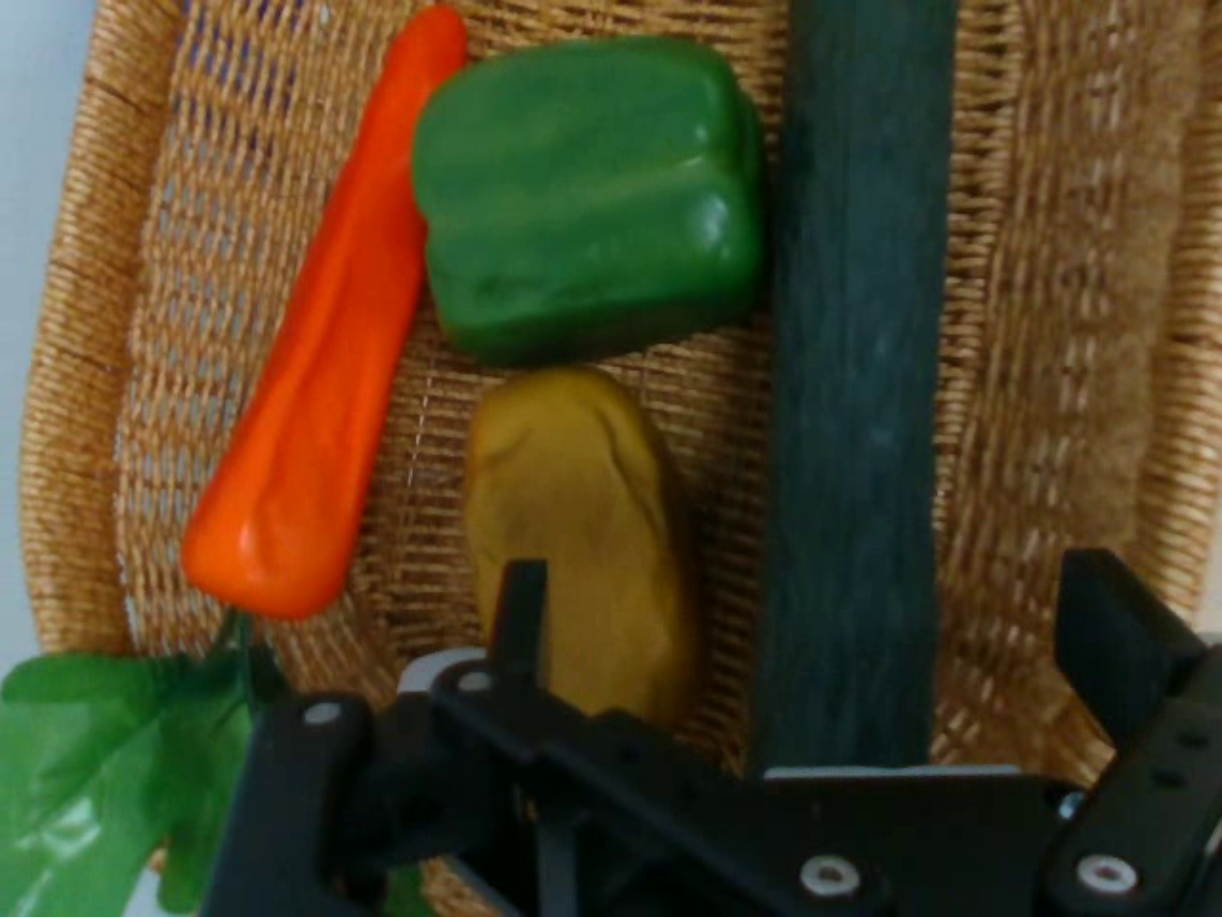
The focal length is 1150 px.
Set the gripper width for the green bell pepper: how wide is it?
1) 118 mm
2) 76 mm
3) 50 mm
2
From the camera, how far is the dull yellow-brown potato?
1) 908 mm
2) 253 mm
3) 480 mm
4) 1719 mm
2
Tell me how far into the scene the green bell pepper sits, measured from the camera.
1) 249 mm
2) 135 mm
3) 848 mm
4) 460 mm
1
